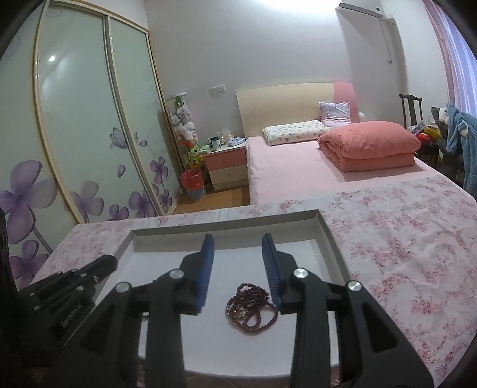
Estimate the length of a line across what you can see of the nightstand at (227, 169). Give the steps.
Physical size ≈ 47.1 cm
Endpoints: (223, 146), (230, 187)
Apparent size = sqrt((230 - 223)^2 + (187 - 146)^2) = 42 px
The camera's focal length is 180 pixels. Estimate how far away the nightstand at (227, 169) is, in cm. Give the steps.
Depth = focal length * physical size / apparent size = 180 * 47.1 / 42 = 201.9 cm
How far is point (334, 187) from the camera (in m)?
0.903
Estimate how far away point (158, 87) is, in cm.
182.1
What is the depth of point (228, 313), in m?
0.170
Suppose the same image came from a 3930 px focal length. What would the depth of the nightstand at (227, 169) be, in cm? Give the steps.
Depth = focal length * physical size / apparent size = 3930 * 47.1 / 42 = 4407.2 cm
